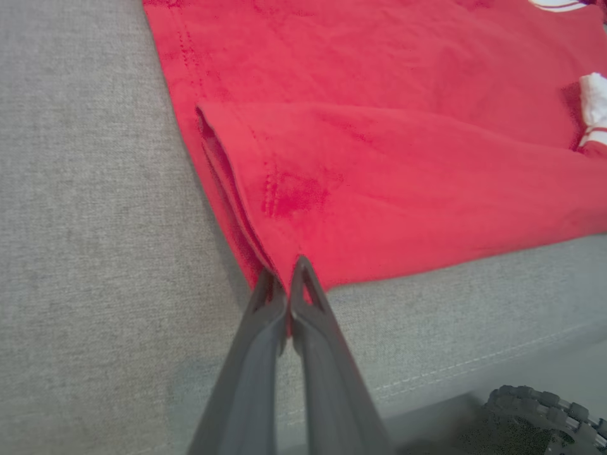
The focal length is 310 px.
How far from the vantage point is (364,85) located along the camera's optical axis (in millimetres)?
180

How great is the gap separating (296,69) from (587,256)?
0.744ft

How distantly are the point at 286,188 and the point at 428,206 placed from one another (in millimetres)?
81

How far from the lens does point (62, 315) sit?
0.372 ft

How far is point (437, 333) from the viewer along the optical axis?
167mm

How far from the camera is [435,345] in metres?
0.17

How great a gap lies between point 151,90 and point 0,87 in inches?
2.46

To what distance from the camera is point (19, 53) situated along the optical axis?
0.13 meters

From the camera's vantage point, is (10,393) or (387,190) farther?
(387,190)

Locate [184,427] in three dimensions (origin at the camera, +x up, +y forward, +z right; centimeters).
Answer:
(-8.0, 12.4, -4.7)

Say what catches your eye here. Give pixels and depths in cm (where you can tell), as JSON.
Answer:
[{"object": "wheel", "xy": [554, 417]}, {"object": "garment", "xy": [396, 158], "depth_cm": 17.0}]

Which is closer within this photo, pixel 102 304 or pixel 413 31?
pixel 102 304

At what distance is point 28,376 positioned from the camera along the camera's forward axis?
10.6 centimetres

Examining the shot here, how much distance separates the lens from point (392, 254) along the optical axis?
158mm

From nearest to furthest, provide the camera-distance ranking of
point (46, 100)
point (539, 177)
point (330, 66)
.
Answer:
point (46, 100)
point (330, 66)
point (539, 177)

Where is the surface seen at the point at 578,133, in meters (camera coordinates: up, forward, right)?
(0.073, 0.237, 0.211)

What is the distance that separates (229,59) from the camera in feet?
0.52

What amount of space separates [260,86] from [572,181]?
0.684 feet
